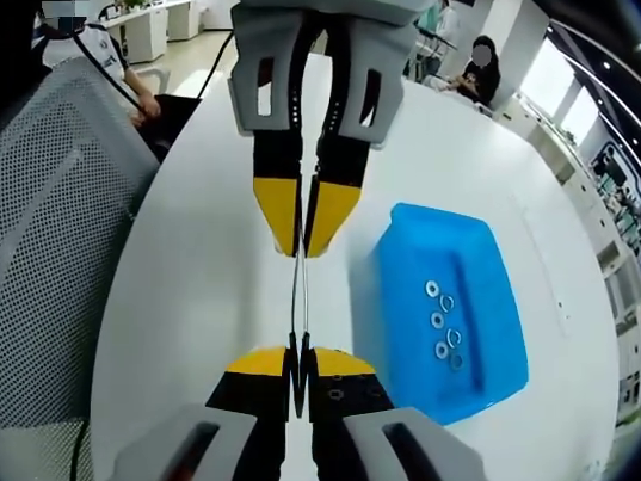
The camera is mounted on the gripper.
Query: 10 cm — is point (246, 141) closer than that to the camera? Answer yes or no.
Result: no
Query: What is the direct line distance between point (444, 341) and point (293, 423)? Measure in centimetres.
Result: ~14.3 cm
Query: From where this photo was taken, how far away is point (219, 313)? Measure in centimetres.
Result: ~16.6 cm
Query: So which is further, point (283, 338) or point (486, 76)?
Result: point (486, 76)
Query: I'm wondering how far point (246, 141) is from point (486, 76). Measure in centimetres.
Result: ~226.6 cm
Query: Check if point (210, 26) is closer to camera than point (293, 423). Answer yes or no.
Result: no
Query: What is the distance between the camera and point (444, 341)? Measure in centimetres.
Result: ~19.3 cm
